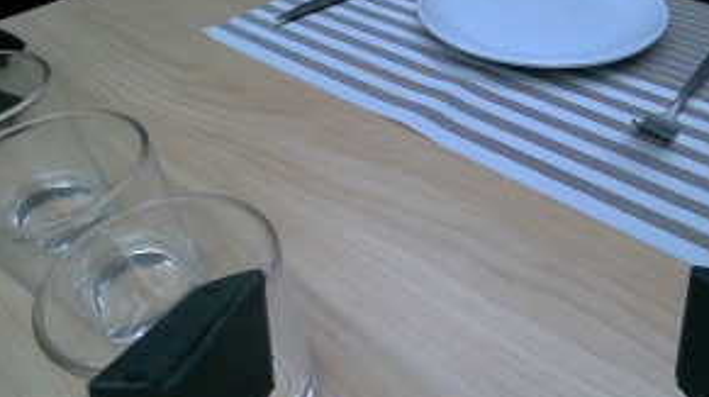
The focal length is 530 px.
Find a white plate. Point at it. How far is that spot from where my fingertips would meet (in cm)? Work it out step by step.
Where the fingertips would meet: at (471, 298), depth ~ 11.2 cm
White plate: at (522, 15), depth ~ 44.0 cm
Ahead = object depth - fingertip depth = 44.0 - 11.2 = 32.8 cm
Right of the fingertips ~ 6.9 cm
Down from the fingertips ~ -21.2 cm
Straight-line distance = sqrt(ahead**2 + right**2 + down**2) = sqrt(32.8**2 + 6.9**2 + (-21.2)**2) = 39.7 cm
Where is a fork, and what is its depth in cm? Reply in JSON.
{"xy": [659, 122], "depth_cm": 34.0}
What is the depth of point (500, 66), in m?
0.398
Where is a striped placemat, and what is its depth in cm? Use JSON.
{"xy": [695, 191], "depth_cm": 30.7}
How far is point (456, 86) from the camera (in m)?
0.382
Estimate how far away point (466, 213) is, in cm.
29.8
